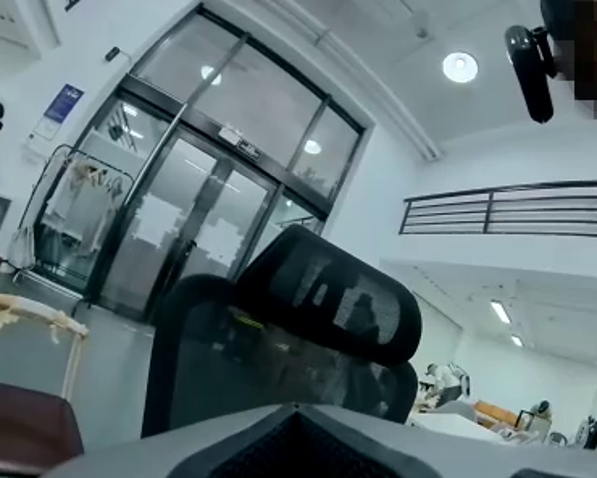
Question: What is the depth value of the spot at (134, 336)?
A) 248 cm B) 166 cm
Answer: A

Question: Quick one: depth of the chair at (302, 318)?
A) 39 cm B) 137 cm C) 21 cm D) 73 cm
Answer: A

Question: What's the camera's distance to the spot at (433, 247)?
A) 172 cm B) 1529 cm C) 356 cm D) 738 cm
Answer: C

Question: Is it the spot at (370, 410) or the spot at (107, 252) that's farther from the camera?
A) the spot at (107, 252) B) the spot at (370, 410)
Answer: A

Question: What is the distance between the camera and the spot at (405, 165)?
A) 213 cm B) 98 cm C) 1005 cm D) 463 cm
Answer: D

